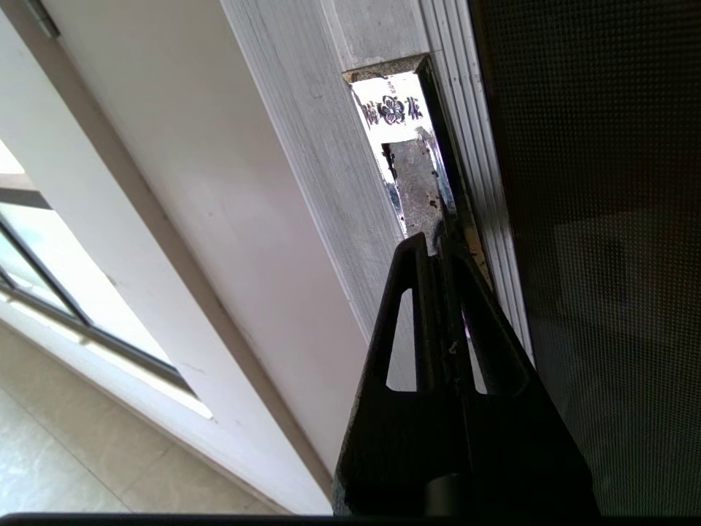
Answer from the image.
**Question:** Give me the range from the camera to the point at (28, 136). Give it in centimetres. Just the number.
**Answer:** 82.1

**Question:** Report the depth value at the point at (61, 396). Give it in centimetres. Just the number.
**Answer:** 273.0

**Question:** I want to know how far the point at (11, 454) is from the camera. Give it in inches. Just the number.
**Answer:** 97.1

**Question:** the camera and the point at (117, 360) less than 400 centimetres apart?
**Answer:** yes

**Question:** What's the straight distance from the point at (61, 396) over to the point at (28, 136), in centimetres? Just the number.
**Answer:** 238.1

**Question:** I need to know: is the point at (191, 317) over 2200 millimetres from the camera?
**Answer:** no

